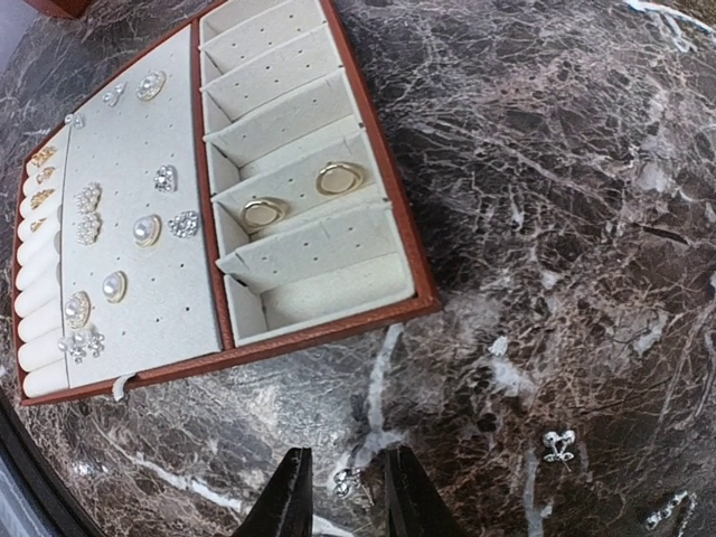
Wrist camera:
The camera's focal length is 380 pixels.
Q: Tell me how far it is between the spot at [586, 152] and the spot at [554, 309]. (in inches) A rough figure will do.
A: 2 in.
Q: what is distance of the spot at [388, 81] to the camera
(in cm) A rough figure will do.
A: 13 cm.
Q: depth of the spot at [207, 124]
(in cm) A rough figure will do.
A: 12 cm.
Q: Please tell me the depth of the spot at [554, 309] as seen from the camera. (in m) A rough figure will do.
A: 0.10 m.
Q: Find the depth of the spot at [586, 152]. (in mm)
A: 103 mm.
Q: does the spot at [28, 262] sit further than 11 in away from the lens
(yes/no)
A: No.
